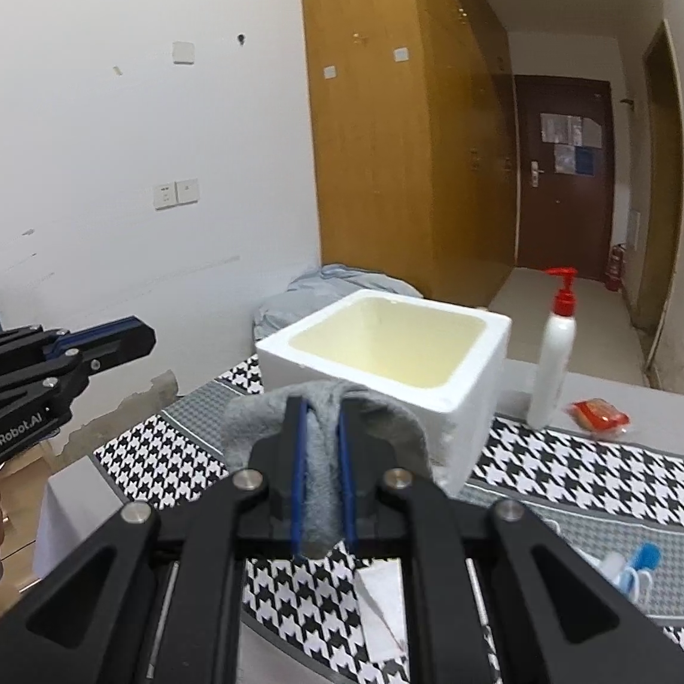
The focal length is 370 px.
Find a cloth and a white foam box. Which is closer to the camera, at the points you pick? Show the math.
Cloth: pixel (325, 285), depth ≈ 164.6 cm
White foam box: pixel (431, 355), depth ≈ 38.2 cm
Compare the depths: 38.2 < 164.6
Closer to the camera: white foam box
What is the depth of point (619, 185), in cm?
249.7
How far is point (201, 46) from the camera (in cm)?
103.8
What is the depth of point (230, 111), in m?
1.224
